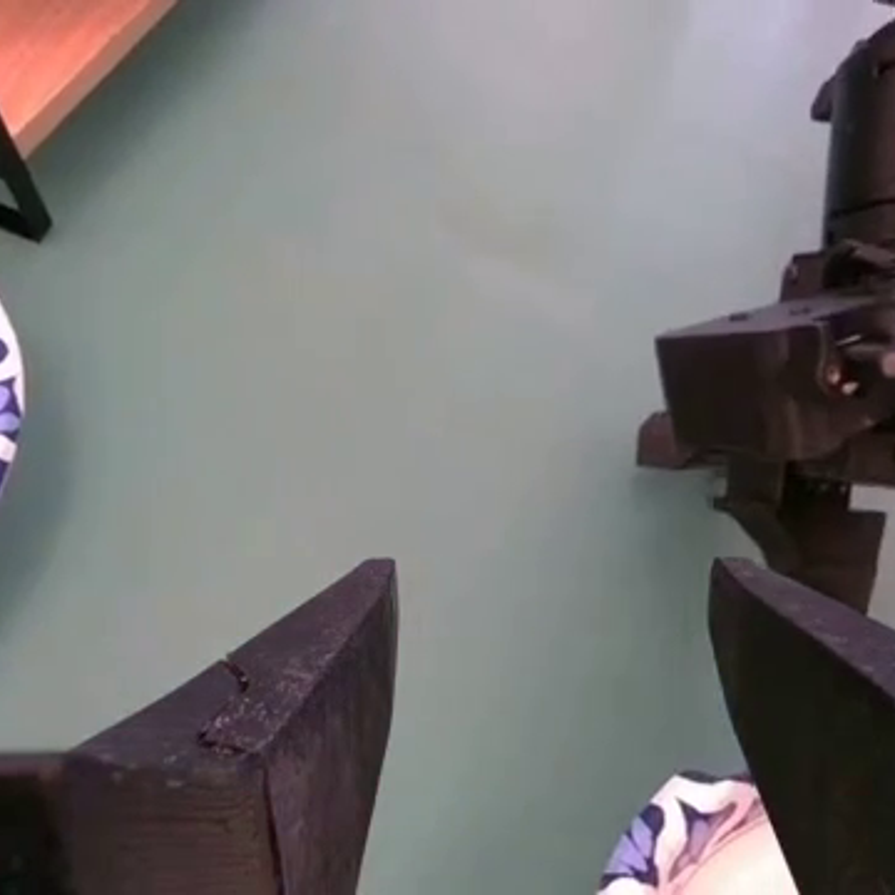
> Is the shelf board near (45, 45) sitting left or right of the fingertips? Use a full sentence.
To line up with the shelf board near (45, 45), the gripper must shift left.
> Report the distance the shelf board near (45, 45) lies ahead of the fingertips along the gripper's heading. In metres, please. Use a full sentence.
Along the tool axis, the shelf board near (45, 45) sits beyond the tool tip by 0.26 m.
